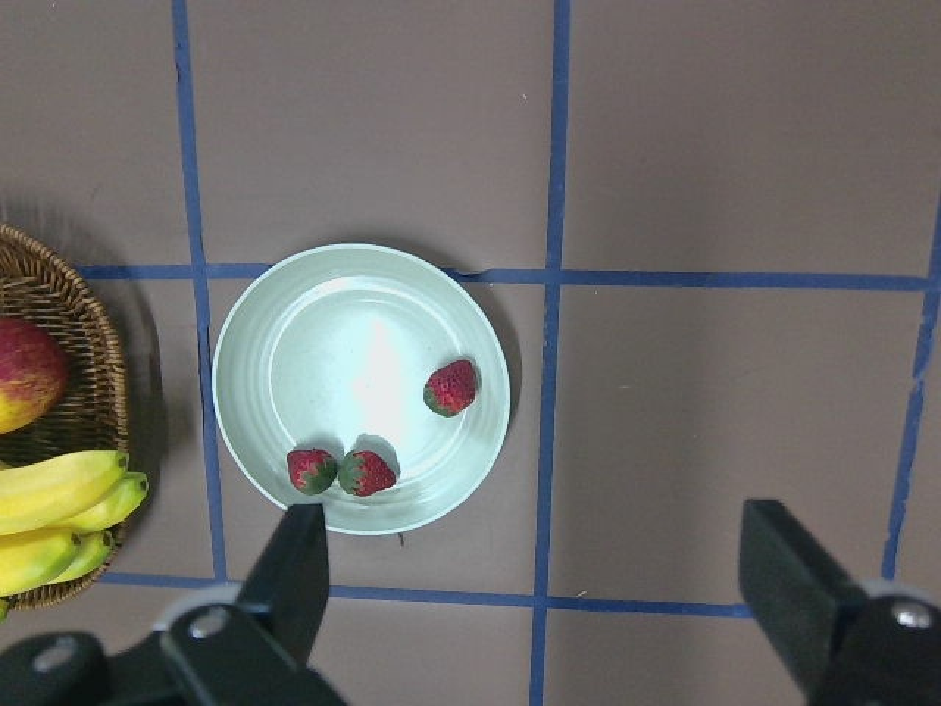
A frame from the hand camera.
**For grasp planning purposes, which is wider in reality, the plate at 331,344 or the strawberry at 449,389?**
the plate

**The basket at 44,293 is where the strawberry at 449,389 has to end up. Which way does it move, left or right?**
left

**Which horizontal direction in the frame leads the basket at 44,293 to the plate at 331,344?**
right

